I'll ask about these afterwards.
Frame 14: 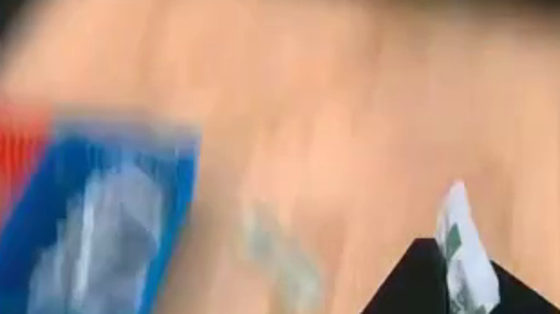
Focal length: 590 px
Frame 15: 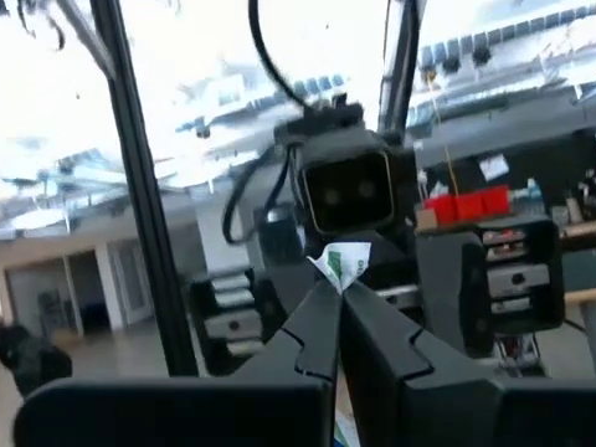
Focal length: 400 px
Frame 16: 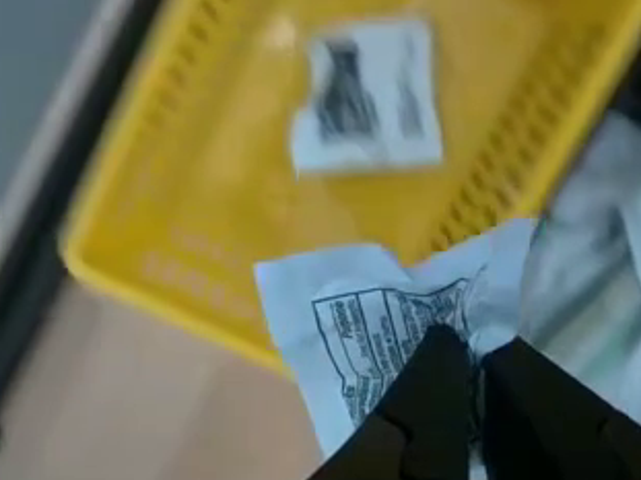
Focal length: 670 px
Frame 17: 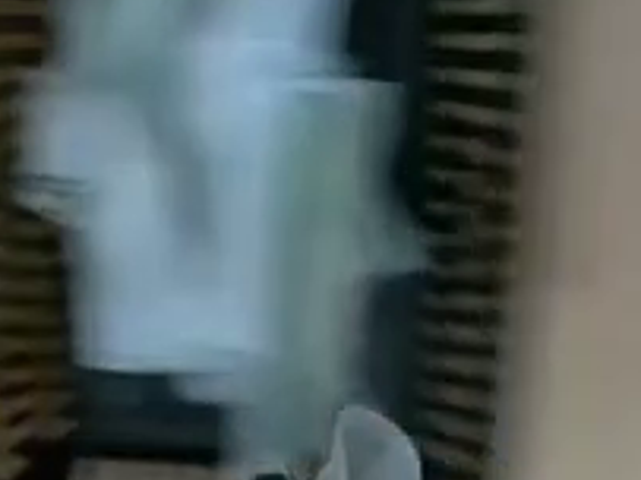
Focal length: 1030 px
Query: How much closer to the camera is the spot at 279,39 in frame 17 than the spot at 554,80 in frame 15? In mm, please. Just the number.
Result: 4267
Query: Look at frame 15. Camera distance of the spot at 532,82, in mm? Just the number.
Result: 4484
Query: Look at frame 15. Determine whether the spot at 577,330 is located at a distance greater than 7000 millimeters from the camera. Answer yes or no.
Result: No.
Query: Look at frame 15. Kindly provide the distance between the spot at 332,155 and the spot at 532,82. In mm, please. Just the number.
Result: 5236
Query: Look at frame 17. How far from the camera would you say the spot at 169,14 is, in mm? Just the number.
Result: 200
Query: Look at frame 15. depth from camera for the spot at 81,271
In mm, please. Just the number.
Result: 4554
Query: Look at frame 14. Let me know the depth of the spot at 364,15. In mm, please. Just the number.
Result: 612
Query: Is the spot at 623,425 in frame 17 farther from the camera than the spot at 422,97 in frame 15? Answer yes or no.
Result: No.
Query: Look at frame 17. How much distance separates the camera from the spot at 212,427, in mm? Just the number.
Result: 233
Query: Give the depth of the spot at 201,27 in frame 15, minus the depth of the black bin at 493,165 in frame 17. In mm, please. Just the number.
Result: 2926
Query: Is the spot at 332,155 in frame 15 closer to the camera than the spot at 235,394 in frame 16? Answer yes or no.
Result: Yes.
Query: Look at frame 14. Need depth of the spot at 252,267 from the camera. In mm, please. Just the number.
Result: 468
